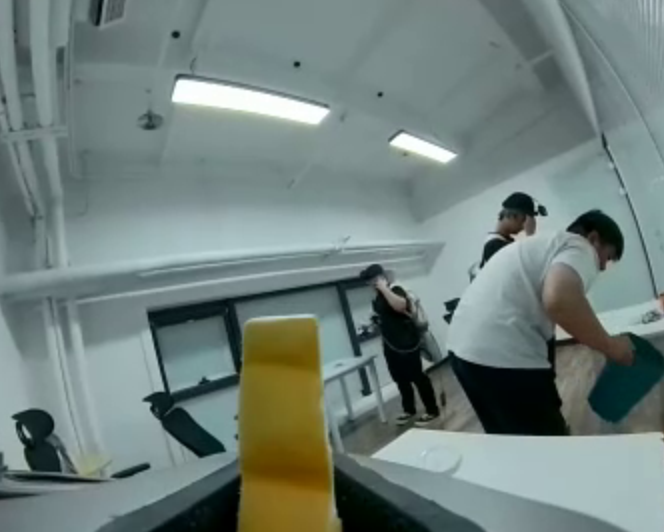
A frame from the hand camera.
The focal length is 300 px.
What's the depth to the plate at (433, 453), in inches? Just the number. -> 30.9
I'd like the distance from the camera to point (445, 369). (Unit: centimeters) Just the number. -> 456.9
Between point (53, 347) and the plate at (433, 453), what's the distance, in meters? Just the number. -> 2.631
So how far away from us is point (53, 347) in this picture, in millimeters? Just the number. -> 1715
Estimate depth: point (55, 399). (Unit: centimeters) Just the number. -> 167.6
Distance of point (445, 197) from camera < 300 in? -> Yep
